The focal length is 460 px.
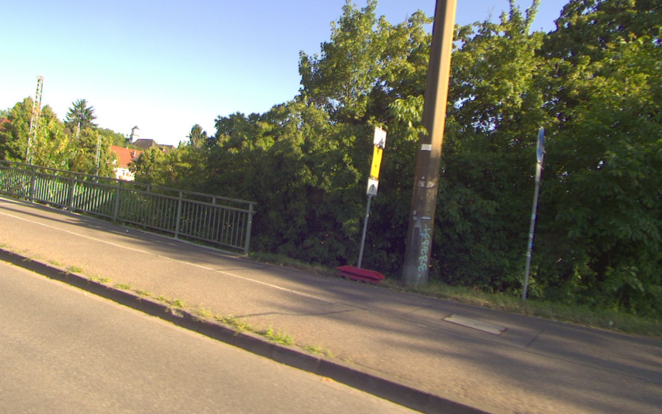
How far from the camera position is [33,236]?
28.5ft

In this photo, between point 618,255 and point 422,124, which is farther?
point 618,255

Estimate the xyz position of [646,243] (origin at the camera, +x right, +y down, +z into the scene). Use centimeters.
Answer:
(631, 70, 973)

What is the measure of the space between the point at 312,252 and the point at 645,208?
7296 mm

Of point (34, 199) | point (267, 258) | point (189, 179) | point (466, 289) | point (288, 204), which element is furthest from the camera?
point (34, 199)

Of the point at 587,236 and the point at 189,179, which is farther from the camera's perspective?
the point at 189,179

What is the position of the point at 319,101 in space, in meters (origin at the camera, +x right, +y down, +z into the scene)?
(-0.32, -2.82, 12.63)

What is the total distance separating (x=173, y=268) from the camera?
7.60m

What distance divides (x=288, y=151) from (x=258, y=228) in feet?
9.52

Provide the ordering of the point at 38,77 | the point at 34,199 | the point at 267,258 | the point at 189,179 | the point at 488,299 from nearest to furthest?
the point at 488,299 → the point at 267,258 → the point at 189,179 → the point at 34,199 → the point at 38,77

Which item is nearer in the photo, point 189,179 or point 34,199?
point 189,179

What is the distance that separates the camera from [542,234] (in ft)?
33.8

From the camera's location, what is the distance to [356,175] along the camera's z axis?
31.2ft

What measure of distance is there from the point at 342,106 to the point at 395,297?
5931 millimetres

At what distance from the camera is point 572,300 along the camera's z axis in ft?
30.6

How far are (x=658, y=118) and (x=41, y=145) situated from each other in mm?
17546

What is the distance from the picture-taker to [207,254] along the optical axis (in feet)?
32.3

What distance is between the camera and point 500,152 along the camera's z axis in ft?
34.6

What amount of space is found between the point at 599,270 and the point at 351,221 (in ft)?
20.8

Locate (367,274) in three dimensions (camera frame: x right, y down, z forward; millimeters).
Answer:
(695, 1238, 8849)

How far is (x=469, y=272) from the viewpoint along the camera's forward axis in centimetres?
997

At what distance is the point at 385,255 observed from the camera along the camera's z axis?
10.3 metres

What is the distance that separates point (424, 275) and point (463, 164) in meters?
2.73
